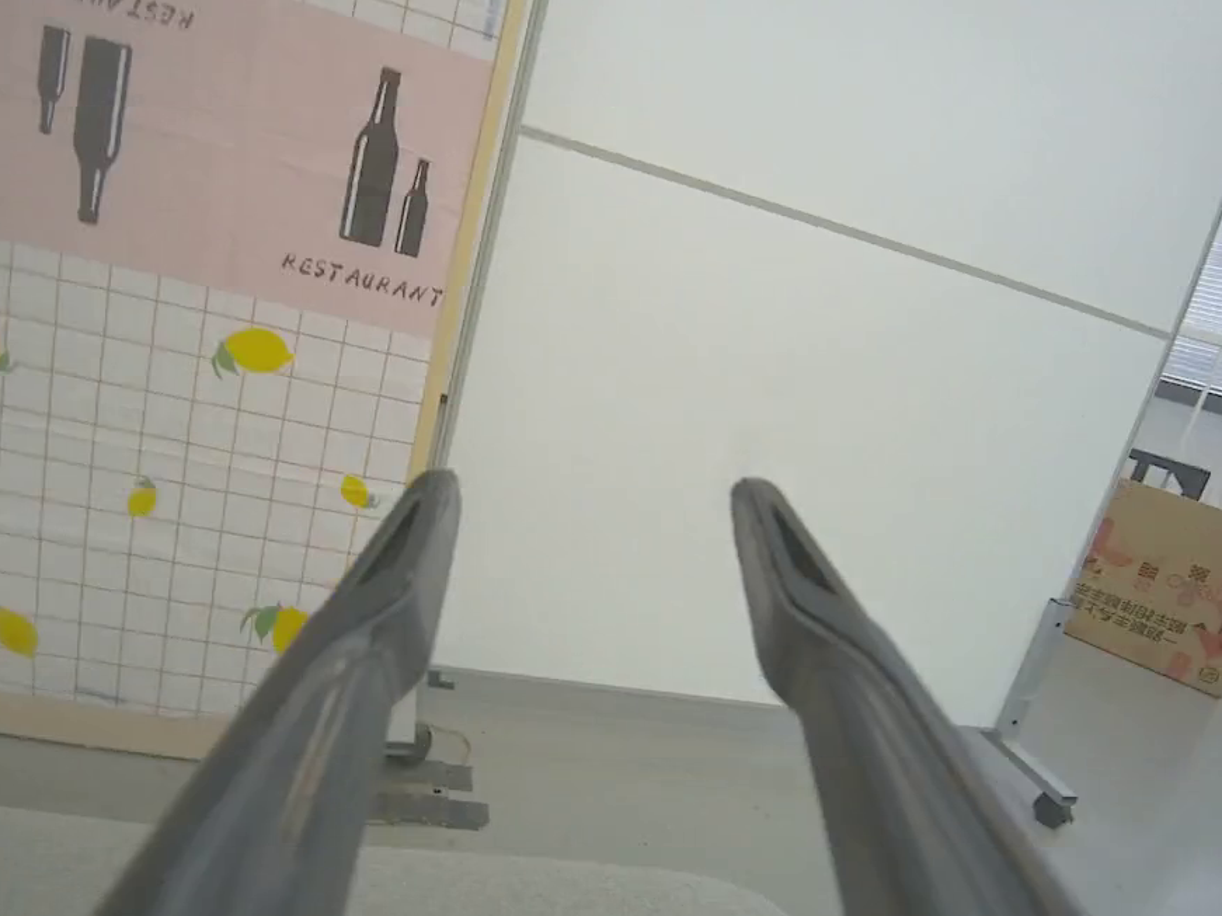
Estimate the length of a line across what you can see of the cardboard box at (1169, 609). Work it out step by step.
True span ≈ 48.3 cm
Endpoints: (1146, 668), (1212, 507)
Span in the image = √((1212 − 1146)² + (668 − 507)²) = 174 px
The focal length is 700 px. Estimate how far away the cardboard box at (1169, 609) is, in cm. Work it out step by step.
Depth = focal length × true span / span in the image = 700 × 48.3 / 174 = 194.3 cm
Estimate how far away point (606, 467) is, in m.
1.054
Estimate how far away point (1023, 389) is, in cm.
112.0
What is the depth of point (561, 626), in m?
1.115
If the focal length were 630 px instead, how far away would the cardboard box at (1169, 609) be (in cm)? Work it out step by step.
Depth = focal length × true span / span in the image = 630 × 48.3 / 174 = 174.9 cm
